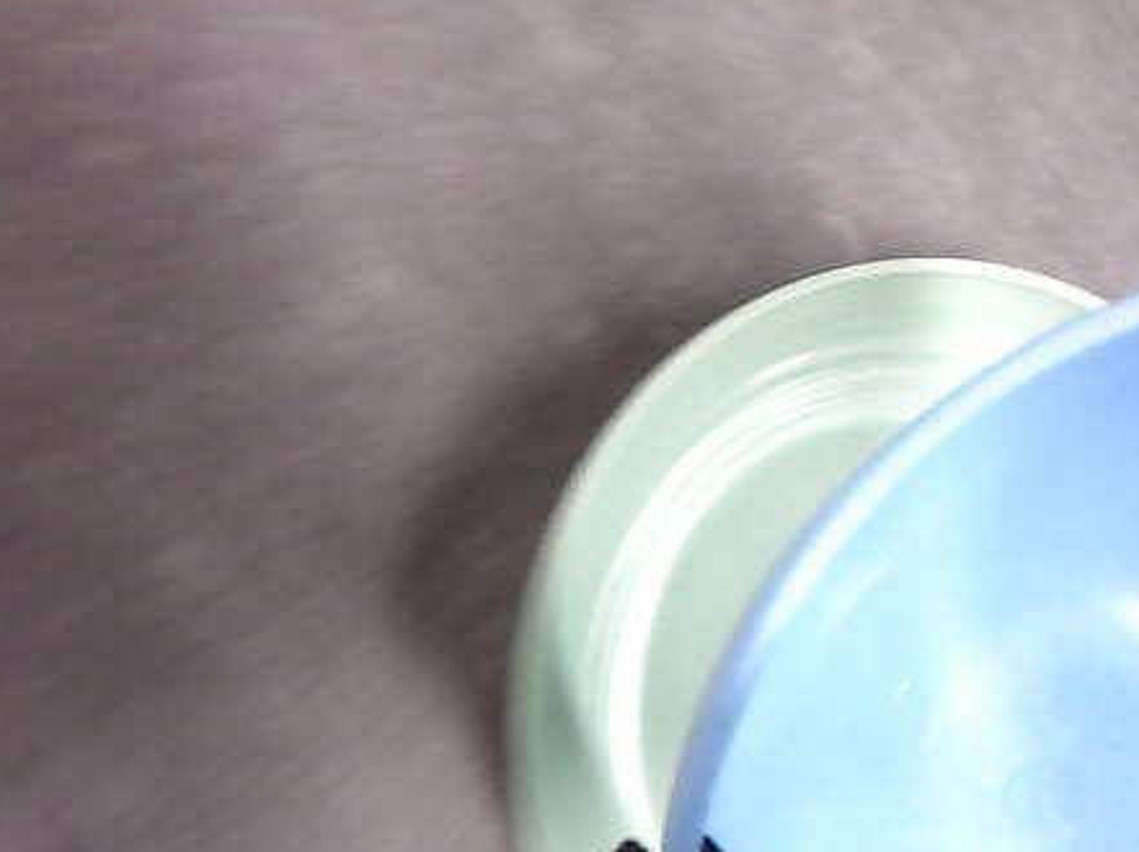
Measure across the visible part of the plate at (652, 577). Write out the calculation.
Real span: about 14.6 cm
Edge pixels: (509, 794), (937, 260)
Span in pixels = sqrt((937 - 509)^2 + (794 - 260)^2) = 684 px
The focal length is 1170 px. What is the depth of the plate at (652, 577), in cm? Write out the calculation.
Distance from the camera = focal length * real span / span in pixels = 1170 * 14.6 / 684 = 25.0 cm
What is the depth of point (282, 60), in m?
0.251
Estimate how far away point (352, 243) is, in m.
0.249
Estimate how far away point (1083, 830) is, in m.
0.169
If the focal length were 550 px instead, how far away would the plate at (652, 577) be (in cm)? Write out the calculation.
Distance from the camera = focal length * real span / span in pixels = 550 * 14.6 / 684 = 11.7 cm
